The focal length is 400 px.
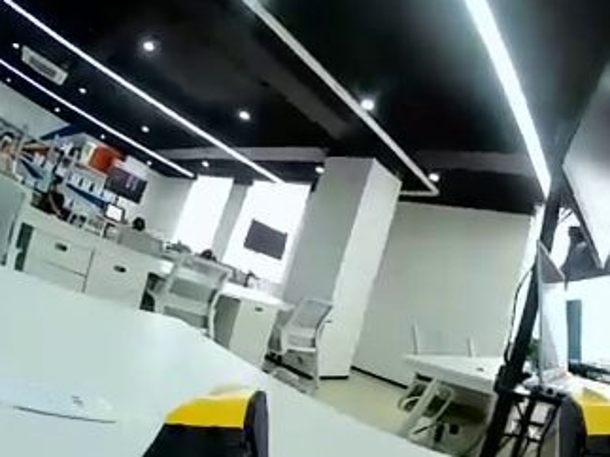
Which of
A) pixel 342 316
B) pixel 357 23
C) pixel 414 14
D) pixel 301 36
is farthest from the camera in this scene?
pixel 342 316

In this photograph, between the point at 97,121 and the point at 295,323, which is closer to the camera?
the point at 295,323

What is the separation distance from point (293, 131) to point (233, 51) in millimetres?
1579

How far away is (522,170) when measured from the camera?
3679 millimetres

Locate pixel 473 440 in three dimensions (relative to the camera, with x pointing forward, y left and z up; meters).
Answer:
(2.168, -1.003, -1.418)

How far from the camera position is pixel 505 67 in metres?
2.043

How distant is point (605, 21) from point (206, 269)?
9.953ft

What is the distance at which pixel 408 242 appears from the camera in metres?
5.408

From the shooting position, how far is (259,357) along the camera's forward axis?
3091mm

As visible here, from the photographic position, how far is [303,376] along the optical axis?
12.398ft

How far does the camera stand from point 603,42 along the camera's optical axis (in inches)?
72.23

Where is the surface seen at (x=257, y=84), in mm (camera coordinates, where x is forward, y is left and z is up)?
(4149, 570, 1544)

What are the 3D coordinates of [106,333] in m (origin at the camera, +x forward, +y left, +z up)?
(0.680, 0.391, -0.198)

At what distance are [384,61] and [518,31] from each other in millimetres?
1249

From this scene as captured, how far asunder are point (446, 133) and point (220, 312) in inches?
110.36

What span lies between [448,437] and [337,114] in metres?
3.299

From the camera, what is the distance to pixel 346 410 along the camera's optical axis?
10.382ft

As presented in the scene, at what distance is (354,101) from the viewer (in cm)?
340.6

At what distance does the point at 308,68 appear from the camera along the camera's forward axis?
3.521 metres

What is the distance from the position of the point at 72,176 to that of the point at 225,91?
134.05 inches

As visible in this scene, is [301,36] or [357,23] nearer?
[357,23]

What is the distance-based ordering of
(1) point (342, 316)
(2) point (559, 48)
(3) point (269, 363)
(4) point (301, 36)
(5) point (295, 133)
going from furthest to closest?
(5) point (295, 133), (1) point (342, 316), (3) point (269, 363), (4) point (301, 36), (2) point (559, 48)

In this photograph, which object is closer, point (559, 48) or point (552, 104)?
point (559, 48)
